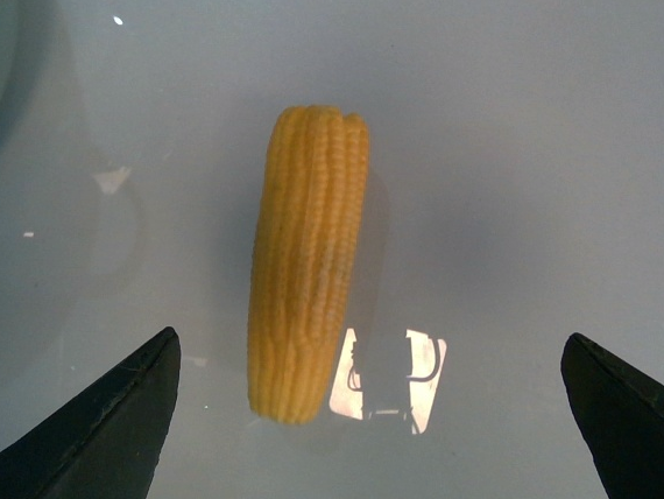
range point (204, 238) to point (416, 387) (inches): 5.7
range point (62, 28) to point (361, 230) (inches): 8.5
range point (247, 142) to point (157, 95) (inches): 2.4
point (247, 142) camera depth (inches): 10.4
